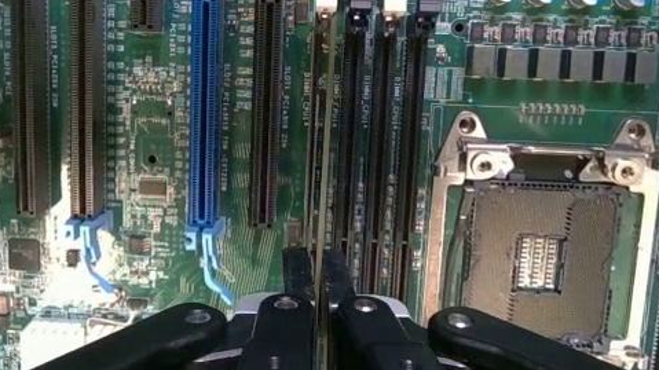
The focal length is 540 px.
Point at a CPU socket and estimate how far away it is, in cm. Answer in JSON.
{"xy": [535, 246], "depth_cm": 18.4}
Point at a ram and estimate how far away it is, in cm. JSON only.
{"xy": [319, 129], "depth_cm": 18.2}
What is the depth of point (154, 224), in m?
0.191
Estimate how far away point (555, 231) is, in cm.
18.3
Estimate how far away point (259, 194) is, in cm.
18.1
